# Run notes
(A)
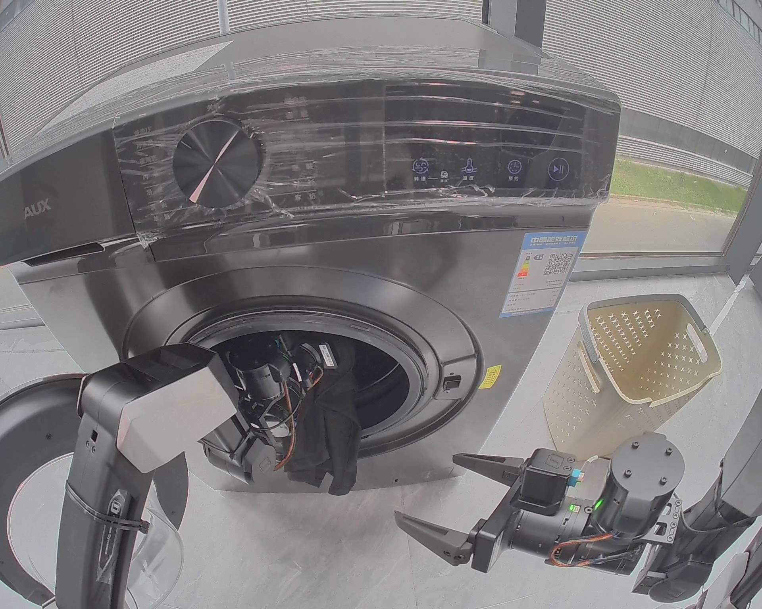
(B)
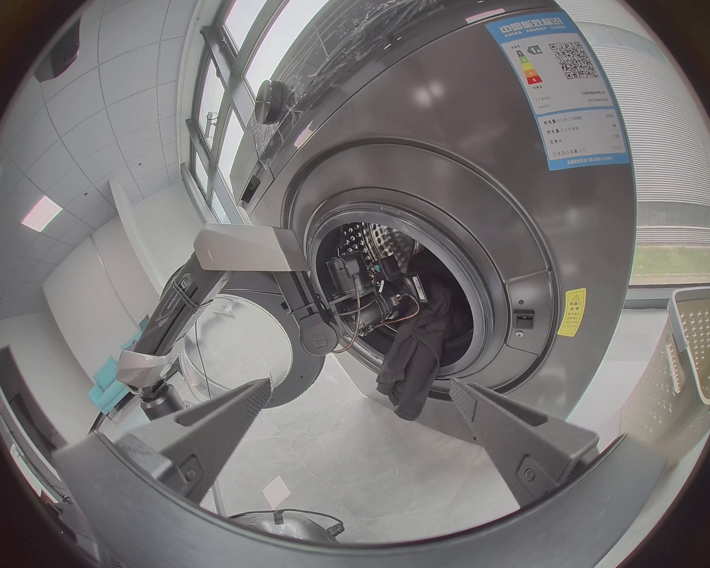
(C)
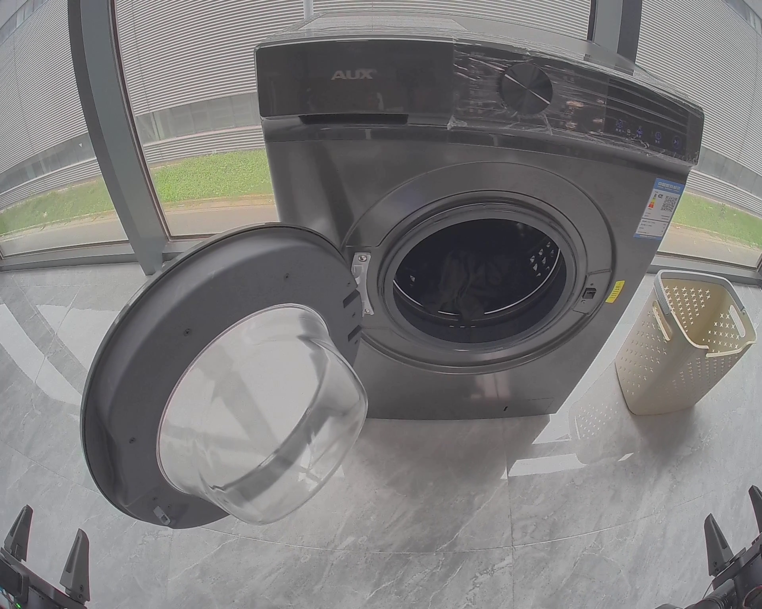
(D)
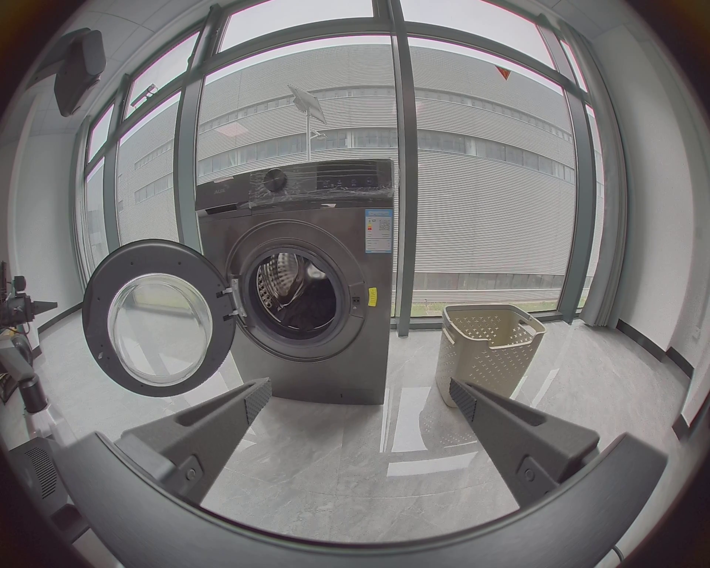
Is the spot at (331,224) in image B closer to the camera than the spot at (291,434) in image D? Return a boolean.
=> true
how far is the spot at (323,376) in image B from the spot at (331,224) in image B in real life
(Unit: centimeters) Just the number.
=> 81.1
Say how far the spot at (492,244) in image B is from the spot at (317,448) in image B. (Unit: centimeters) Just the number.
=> 76.7
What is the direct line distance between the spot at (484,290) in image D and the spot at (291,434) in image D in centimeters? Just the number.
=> 134.3
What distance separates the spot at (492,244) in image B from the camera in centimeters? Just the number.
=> 14.3
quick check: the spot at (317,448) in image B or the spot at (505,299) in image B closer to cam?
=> spot at (505,299) in image B
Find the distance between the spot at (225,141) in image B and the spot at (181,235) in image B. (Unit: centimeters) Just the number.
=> 232.2
